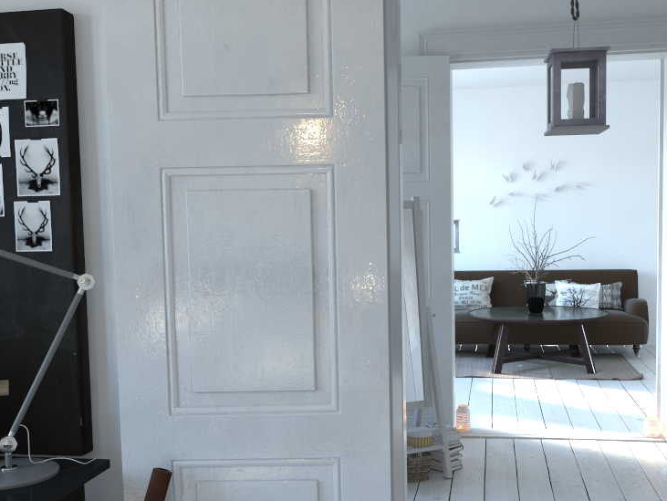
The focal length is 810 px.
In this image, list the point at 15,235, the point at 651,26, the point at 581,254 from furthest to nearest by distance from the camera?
the point at 581,254, the point at 651,26, the point at 15,235

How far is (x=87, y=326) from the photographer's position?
2.19 meters

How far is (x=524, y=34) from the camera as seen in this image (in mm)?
4825

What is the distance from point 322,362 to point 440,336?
3.04 metres

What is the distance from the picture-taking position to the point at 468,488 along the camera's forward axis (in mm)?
4038

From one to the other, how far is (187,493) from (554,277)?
277 inches

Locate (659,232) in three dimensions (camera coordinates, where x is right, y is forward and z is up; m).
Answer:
(2.03, 5.00, 0.11)

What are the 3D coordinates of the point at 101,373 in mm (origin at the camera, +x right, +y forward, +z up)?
(-627, 2193, -334)

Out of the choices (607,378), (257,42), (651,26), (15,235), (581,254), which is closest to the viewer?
(257,42)

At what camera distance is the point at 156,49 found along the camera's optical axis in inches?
77.5

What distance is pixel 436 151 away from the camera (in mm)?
4901

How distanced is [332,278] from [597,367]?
19.6 ft

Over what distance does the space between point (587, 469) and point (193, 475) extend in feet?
9.64

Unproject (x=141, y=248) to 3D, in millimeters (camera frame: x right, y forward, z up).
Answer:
(-465, 1979, 4)

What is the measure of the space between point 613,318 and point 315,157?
646 centimetres

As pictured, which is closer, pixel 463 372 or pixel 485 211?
pixel 463 372

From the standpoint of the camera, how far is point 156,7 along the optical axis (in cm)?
196

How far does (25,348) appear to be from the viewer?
217 cm

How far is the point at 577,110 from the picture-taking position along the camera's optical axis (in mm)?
3232

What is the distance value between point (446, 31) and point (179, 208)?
11.0 ft

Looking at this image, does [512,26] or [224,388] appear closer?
[224,388]

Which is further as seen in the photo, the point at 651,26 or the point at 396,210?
the point at 651,26

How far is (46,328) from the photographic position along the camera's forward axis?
215 centimetres
